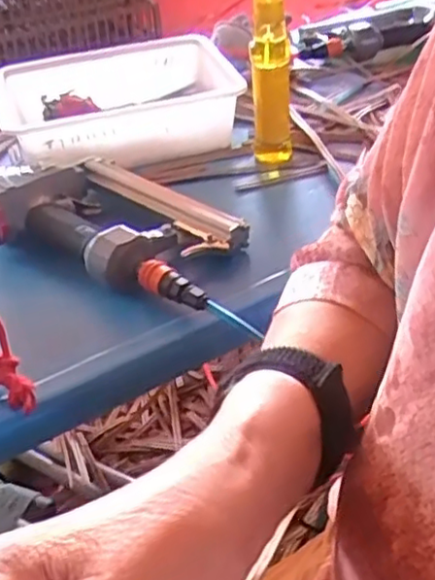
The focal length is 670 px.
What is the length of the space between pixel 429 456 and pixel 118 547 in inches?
4.36

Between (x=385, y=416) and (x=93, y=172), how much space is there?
53.2 centimetres

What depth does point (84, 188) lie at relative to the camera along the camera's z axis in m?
0.705

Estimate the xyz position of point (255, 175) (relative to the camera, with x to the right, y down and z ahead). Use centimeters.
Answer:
(4.4, -13.1, 75.7)

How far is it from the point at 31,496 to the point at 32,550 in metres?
0.494

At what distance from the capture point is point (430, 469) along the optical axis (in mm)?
234

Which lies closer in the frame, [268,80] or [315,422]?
[315,422]

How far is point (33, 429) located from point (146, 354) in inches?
3.90

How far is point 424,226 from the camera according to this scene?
257mm

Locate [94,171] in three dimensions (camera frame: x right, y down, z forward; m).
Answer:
(-0.130, -0.126, 0.717)

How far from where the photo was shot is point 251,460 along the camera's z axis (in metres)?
0.239

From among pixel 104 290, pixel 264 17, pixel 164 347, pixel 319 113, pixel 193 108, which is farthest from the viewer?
pixel 319 113

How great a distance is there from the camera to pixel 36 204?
0.643 metres

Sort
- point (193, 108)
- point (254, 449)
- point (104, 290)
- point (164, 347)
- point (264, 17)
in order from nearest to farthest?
point (254, 449)
point (164, 347)
point (104, 290)
point (264, 17)
point (193, 108)

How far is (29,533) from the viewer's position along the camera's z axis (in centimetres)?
22.2

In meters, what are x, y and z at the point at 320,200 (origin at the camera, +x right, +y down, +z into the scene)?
(0.114, -0.099, 0.728)

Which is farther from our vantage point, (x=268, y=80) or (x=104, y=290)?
(x=268, y=80)

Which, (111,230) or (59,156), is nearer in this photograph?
(111,230)

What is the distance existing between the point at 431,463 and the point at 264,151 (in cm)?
57.7

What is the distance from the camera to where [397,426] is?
24.5cm

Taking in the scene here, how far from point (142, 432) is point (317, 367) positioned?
0.834 m

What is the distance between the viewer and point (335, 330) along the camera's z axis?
0.310m

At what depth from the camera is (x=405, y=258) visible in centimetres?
27.2
